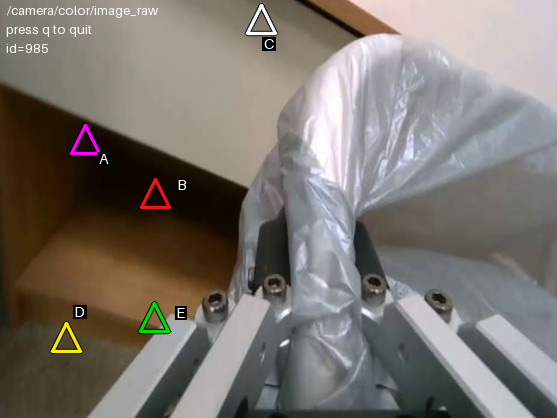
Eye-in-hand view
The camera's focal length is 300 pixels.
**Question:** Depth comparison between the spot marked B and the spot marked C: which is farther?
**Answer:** the spot marked B

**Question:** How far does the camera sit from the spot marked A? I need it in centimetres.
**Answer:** 45.4cm

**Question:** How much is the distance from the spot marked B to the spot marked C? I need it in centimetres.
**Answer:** 40.4cm

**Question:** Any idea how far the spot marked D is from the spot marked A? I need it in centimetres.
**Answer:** 22.1cm

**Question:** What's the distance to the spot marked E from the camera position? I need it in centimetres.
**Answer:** 41.3cm

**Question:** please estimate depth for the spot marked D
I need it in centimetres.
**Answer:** 41.4cm

